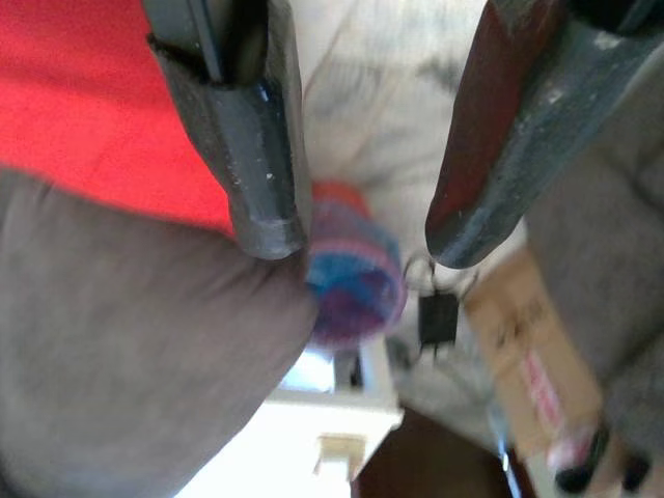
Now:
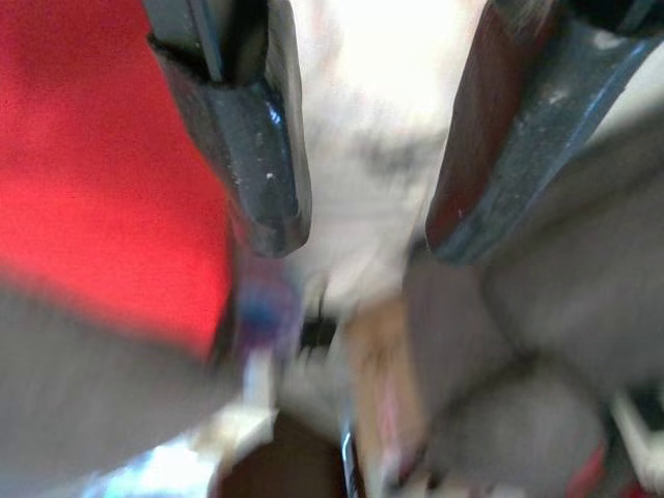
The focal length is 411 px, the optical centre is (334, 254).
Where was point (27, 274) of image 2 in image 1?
[30, 166]
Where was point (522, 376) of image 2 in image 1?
out of view
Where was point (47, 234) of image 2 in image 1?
[18, 84]
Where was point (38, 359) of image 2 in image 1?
[69, 278]
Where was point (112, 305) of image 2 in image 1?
[128, 192]
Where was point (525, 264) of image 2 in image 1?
out of view
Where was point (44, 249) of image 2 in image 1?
[21, 107]
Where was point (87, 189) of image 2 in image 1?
[56, 26]
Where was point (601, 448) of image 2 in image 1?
out of view
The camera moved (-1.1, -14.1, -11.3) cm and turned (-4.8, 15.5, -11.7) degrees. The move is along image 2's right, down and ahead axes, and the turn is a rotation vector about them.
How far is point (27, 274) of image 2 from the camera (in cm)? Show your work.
In image 1: (30, 166)
Lens distortion: small
Without the rotation = (30, 166) rotated by (4.8, -15.5, 11.7) degrees = (-167, 2)
Disparity in y = 2 - 274 = -272 px
Pixels from centre = 2 - 254 = -252 px
Depth = (focal length * move down - pixels from centre * move ahead) / disparity = (411 * (-14.1) - (-252) * (-11.3)) / (-272) = (-5795.1 - 2847.6) / (-272) = -8642.7 / (-272) = 31.8 cm
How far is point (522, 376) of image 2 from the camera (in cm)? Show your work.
In image 1: out of view, so can't triangulate
Depth by eye ~ 76.1 cm
